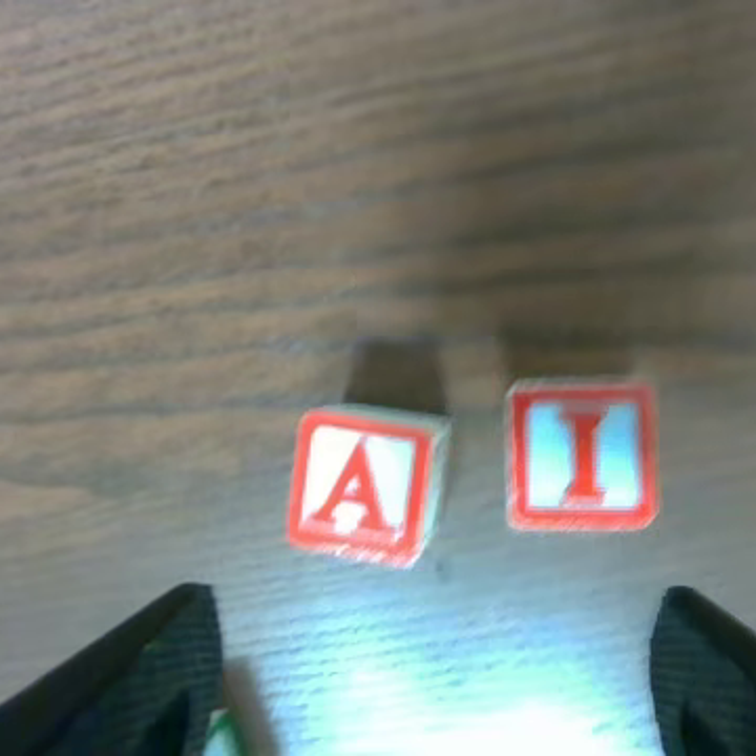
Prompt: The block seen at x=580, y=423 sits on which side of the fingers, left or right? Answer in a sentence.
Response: In the photo, the block seen at x=580, y=423 is found to the right of the gripper.

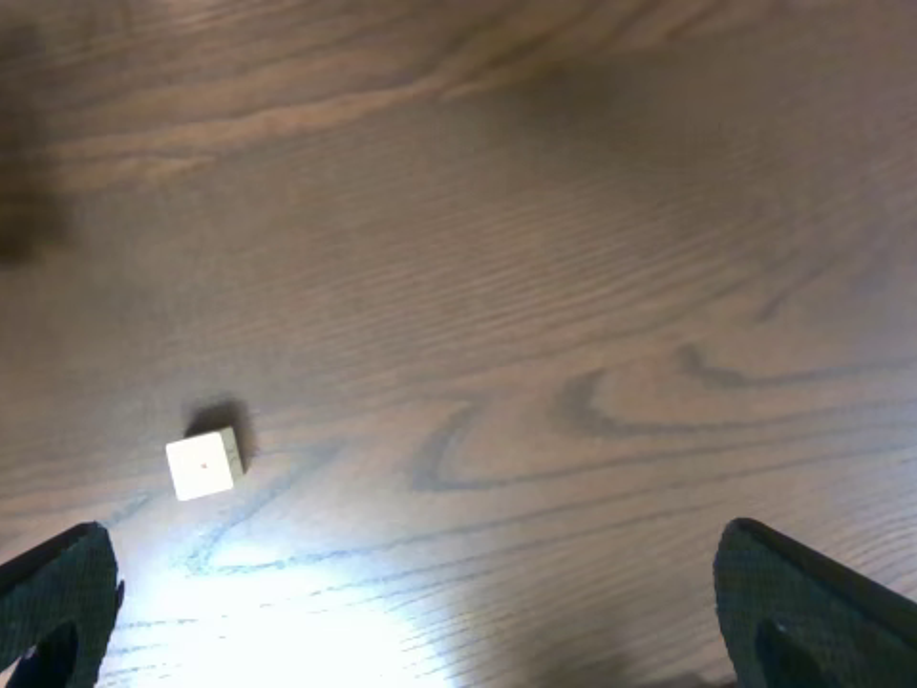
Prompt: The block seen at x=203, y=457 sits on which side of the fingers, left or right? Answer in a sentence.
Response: In the photo, the block seen at x=203, y=457 is found to the left of the gripper.

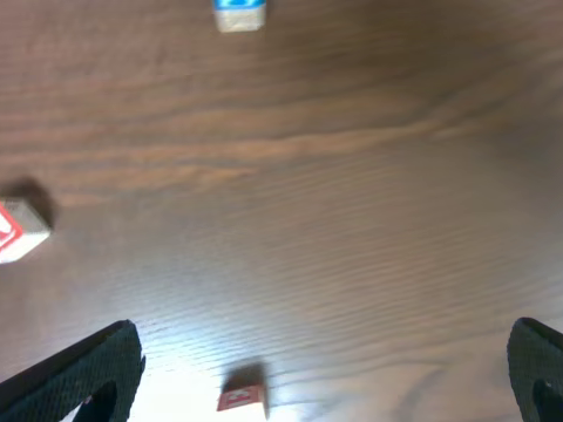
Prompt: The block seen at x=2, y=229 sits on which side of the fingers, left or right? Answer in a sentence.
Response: In the photo, the block seen at x=2, y=229 is found to the left of the gripper.

